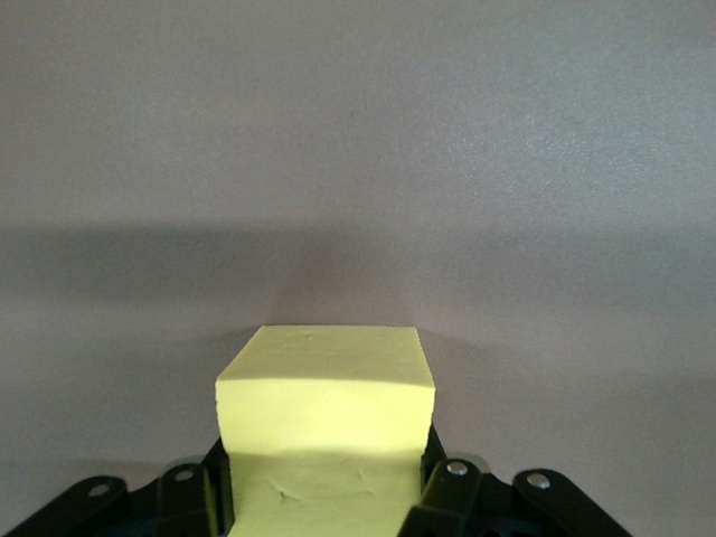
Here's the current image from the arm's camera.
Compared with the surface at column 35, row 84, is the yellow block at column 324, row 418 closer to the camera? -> Yes.
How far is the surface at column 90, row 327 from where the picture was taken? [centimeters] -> 17.9
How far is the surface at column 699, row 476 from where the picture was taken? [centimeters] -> 18.2
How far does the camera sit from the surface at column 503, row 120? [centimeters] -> 16.2
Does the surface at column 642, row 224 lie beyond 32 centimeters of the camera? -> No.
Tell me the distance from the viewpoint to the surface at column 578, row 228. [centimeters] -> 16.8
